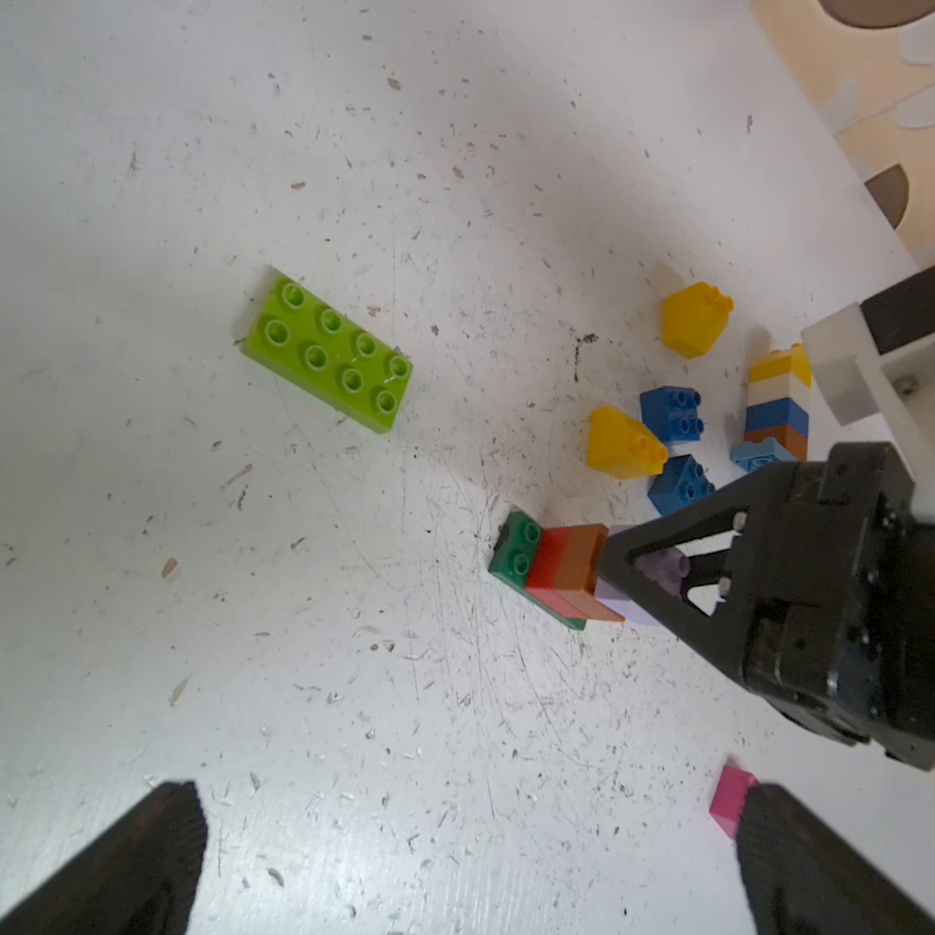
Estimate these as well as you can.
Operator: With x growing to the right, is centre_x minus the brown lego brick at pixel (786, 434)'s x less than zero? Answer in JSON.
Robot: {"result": "yes"}
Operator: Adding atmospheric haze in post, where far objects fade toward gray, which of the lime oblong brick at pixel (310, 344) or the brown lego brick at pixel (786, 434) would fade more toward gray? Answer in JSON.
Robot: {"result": "the brown lego brick"}
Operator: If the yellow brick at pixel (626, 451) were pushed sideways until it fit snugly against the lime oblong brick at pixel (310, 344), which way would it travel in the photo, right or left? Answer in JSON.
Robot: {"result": "left"}
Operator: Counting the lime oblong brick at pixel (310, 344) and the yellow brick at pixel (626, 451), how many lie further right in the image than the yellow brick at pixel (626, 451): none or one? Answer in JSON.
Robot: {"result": "none"}
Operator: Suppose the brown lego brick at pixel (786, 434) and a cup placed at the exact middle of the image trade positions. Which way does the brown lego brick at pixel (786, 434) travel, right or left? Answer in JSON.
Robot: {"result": "left"}
